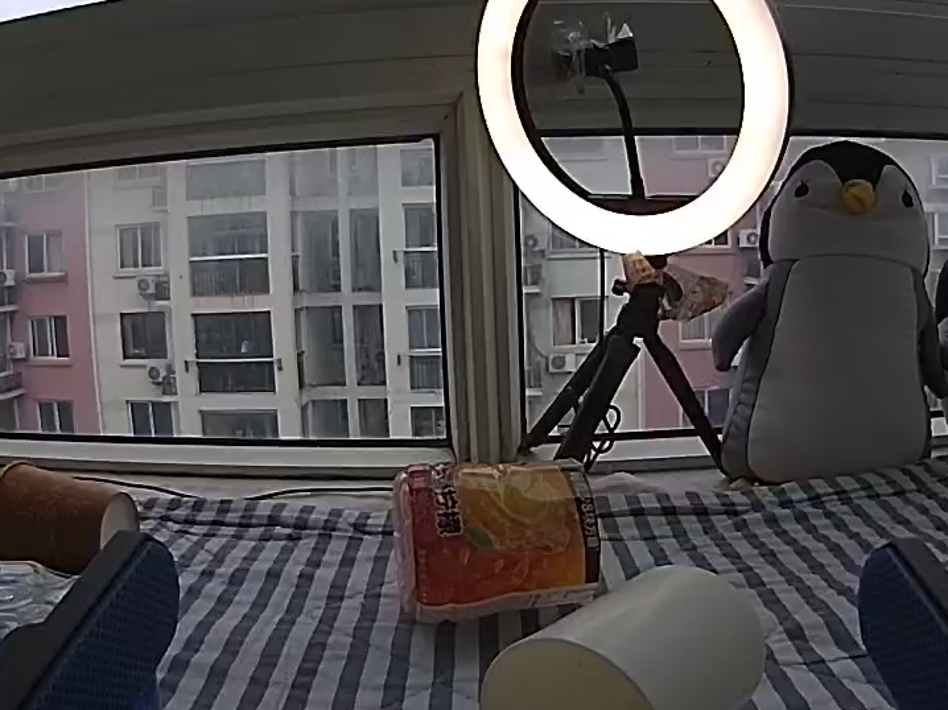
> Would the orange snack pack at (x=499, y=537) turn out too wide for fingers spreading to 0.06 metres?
yes
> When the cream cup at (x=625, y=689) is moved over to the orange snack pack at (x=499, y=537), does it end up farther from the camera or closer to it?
farther
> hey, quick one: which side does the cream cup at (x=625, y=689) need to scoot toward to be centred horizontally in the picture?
left
